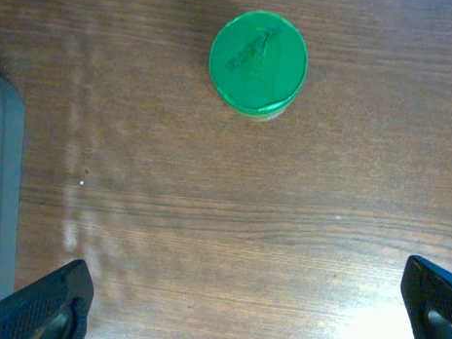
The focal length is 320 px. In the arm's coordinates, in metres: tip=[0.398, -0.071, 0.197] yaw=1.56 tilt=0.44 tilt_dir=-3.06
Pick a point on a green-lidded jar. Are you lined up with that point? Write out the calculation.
Green-lidded jar: at (258, 56)
Spot straight below the gripper: (256, 196)
Error right in the picture ≈ 0.002 m
Error up in the picture ≈ 0.103 m
Picture right, in the arm's axes = (cos(yaw), sin(yaw)) = (cos(1.56), sin(1.56)) = (0.011, 1.000)
Picture up, in the arm's axes = (-sin(yaw), cos(yaw)) = (-1.000, 0.011)
Move = error right * picture right + error up * picture up = 0.002 * (0.011, 1.000) + 0.103 * (-1.000, 0.011) = (-0.103, 0.003) m
New position = tip + move = (0.398, -0.071) + (-0.103, 0.003) = (0.295, -0.068) m
Distance to move = sqrt((-0.103)^2 + 0.003^2) = 0.103 m
Lined up (within 0.02 m)? 0.103 >= 0.02, so no
